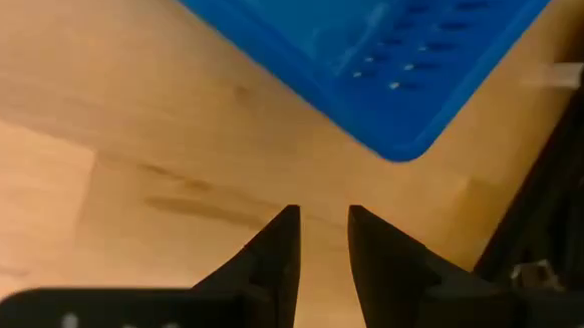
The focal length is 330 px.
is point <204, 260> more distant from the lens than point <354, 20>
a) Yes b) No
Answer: a
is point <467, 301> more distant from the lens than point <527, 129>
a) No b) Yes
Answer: a
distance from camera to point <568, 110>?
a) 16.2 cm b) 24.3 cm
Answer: a
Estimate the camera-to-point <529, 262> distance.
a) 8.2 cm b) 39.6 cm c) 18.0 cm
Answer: c
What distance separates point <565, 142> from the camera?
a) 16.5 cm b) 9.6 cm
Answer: a
